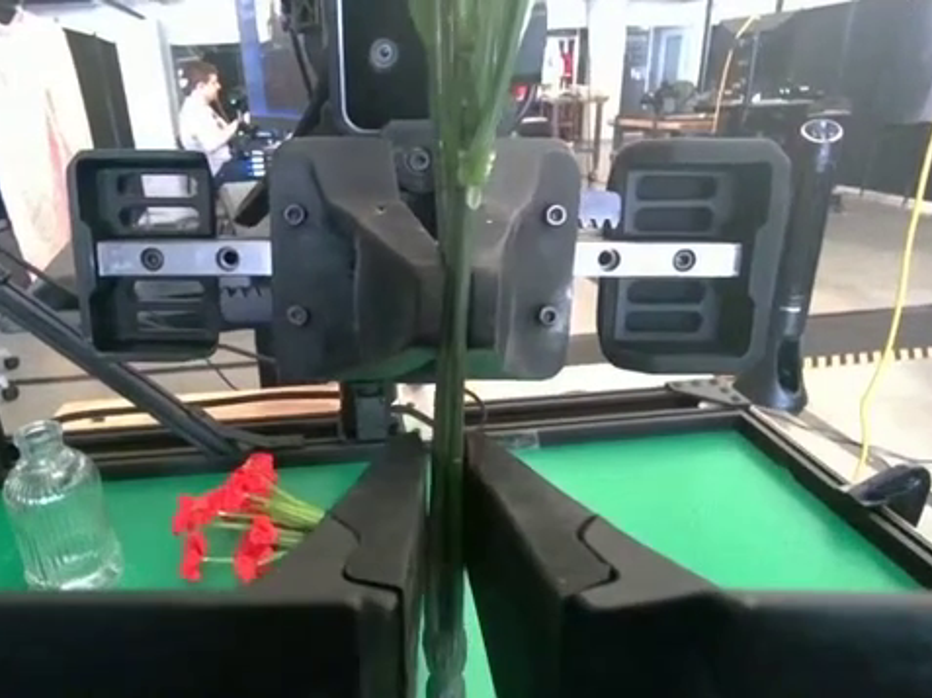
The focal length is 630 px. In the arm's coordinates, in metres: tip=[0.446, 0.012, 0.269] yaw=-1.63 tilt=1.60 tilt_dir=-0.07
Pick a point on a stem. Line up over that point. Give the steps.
Stem: at (454, 235)
Where the gripper would land: (446, 463)
Gap right in the picture ~ 0.004 m
Gap up in the picture ~ 0.008 m
Picture right, in the arm's axes = (cos(yaw), sin(yaw)) = (cos(-1.63), sin(-1.63)) = (-0.059, -0.998)
Picture up, in the arm's axes = (-sin(yaw), cos(yaw)) = (0.998, -0.059)
Move = gap right * picture right + gap up * picture up = 0.004 * (-0.059, -0.998) + 0.008 * (0.998, -0.059) = (0.008, -0.004) m
Target = tip + move = (0.446, 0.012) + (0.008, -0.004) = (0.454, 0.008) m
Length of the move = sqrt(0.008**2 + (-0.004)**2) = 0.009 m
Lined up before moving (within 0.02 m)? 0.009 < 0.02, so yes
